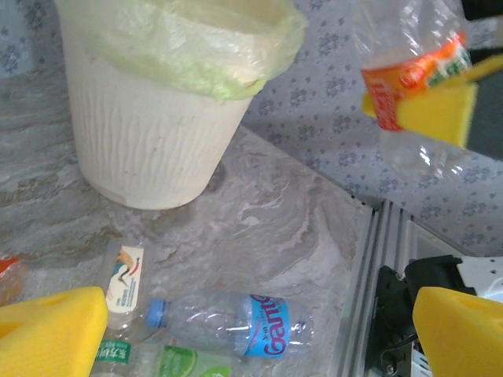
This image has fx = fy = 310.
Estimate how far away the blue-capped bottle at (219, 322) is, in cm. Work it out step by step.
Physical size ≈ 19.7 cm
Edge pixels: (148, 316), (313, 330)
Size in pixels = √((313 - 148)² + (330 - 316)²) = 166 px
Distance from the camera = focal length · physical size / size in pixels = 310 · 19.7 / 166 = 36.8 cm
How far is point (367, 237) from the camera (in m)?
0.636
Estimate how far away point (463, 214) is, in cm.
69.5
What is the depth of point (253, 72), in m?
0.308
